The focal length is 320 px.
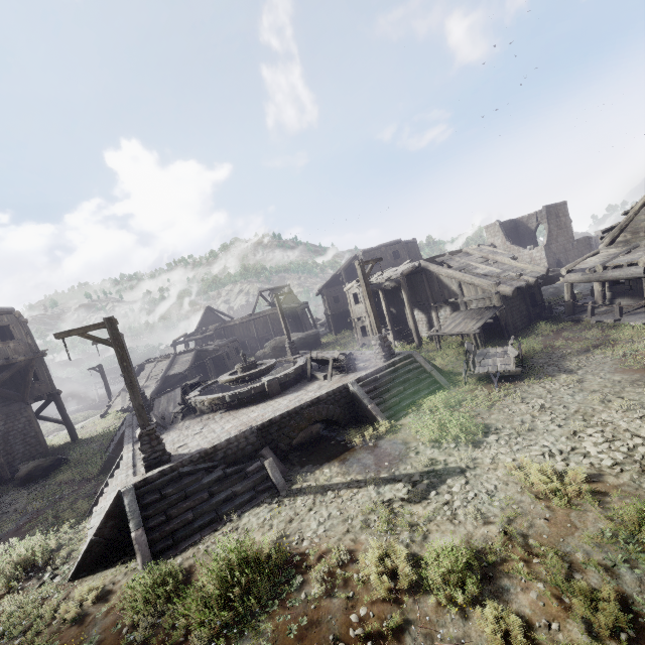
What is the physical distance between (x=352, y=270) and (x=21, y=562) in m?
39.3

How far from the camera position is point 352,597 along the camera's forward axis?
5.65 metres

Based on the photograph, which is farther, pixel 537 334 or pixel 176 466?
pixel 537 334

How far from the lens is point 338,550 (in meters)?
6.73

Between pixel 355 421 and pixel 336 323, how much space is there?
2923 cm

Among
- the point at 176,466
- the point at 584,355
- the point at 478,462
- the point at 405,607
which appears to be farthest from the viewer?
the point at 584,355

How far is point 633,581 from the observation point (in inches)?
185

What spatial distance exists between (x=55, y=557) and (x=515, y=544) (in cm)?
1186

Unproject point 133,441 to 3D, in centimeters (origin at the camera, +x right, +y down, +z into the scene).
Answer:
(-782, 494, 1334)

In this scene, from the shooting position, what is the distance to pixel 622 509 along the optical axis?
19.2ft

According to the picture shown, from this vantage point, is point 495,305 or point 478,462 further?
point 495,305

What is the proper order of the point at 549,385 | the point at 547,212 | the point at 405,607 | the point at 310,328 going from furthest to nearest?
the point at 310,328
the point at 547,212
the point at 549,385
the point at 405,607

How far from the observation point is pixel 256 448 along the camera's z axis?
10.8m

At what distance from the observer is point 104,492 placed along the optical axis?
11.2 metres

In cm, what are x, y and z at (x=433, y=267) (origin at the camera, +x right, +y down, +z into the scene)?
(760, -375, 2200)

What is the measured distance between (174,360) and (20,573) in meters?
24.7

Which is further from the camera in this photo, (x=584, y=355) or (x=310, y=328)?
(x=310, y=328)

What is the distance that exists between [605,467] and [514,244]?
35258mm

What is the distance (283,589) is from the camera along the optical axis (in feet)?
20.1

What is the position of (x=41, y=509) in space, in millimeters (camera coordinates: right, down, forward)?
(-11423, 7608, 13125)

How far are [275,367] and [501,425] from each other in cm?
1197

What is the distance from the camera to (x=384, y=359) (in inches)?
582

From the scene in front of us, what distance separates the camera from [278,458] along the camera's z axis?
11.2m
